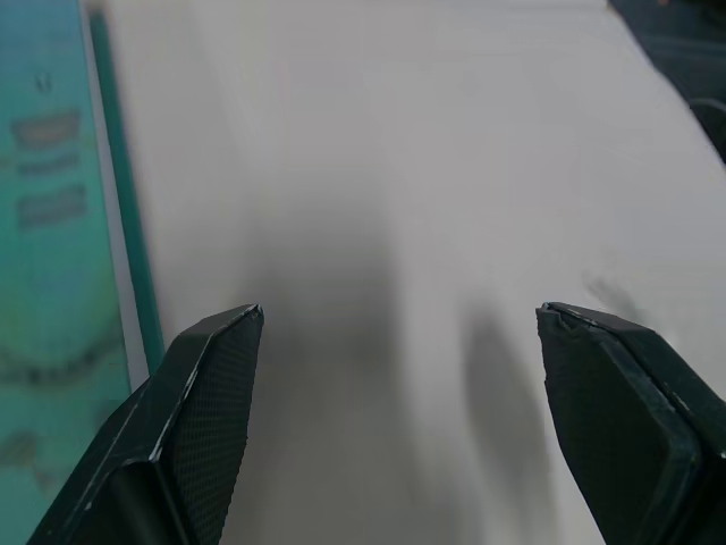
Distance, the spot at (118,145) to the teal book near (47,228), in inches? roughly 1.5 inches
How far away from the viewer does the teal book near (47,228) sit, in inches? The camera is 4.9 inches from the teal book near (47,228).
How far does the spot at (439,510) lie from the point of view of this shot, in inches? 4.1 inches or so.
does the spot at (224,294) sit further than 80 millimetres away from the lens Yes.
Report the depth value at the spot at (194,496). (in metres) Looks like 0.063 metres.
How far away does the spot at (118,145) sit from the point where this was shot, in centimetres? I'd estimate 14.5 centimetres.
